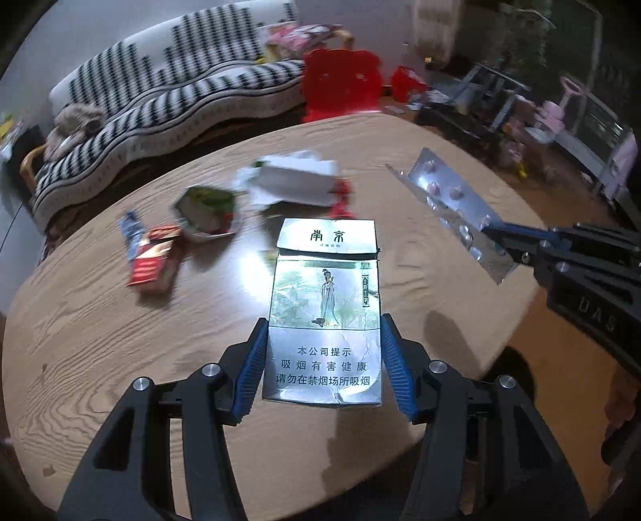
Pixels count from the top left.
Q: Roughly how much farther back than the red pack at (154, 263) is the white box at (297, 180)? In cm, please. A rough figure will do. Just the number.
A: 5
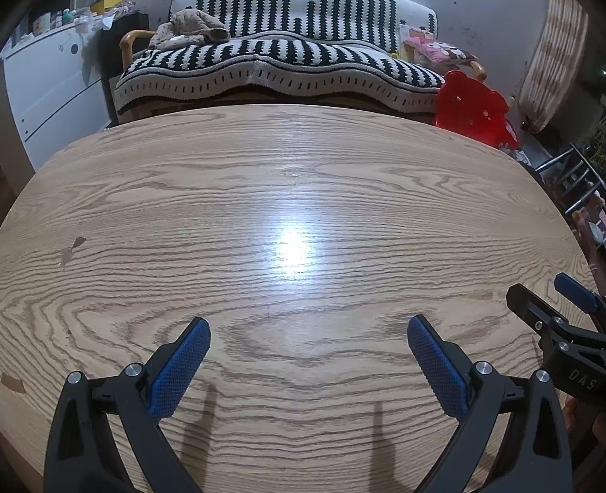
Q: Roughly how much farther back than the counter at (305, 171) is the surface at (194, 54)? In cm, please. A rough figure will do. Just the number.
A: 39
